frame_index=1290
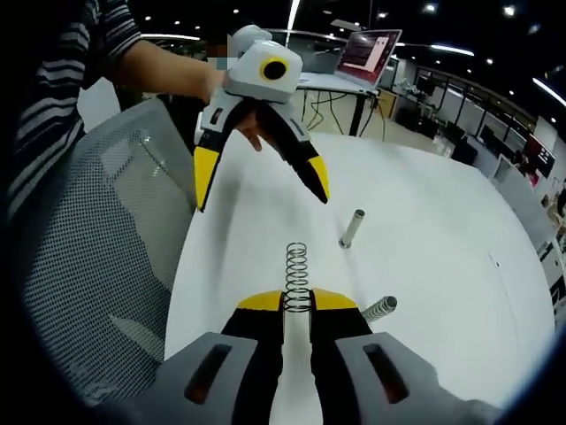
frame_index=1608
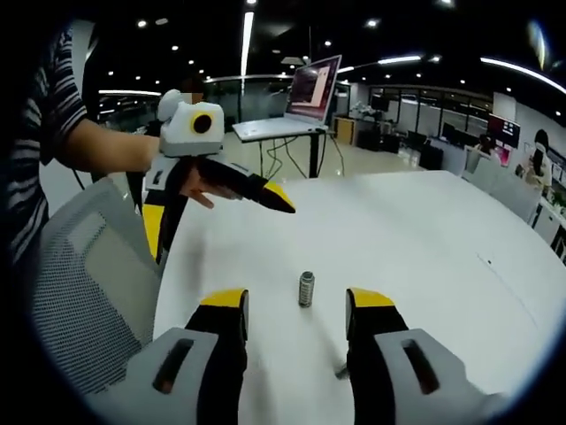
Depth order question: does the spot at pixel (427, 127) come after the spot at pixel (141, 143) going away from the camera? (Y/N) Y
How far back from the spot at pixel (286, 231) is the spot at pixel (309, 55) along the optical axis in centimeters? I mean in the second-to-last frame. 328.0 centimetres
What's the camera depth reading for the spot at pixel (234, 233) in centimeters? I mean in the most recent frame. 33.3 centimetres
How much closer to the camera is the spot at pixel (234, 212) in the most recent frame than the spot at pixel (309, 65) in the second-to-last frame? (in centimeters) 330.0 centimetres
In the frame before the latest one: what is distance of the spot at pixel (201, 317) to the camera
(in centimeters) 15.0 centimetres
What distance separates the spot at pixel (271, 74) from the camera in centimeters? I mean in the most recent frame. 411.7 centimetres
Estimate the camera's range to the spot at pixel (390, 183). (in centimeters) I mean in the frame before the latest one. 35.7 centimetres
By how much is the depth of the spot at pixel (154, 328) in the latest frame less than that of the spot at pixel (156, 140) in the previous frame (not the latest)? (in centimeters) 5.3 centimetres
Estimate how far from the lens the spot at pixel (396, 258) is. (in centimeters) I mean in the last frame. 27.0 centimetres
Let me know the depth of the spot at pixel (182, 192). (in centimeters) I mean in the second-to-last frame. 25.7 centimetres
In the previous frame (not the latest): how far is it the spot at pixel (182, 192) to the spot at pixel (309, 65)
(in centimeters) 503.0 centimetres
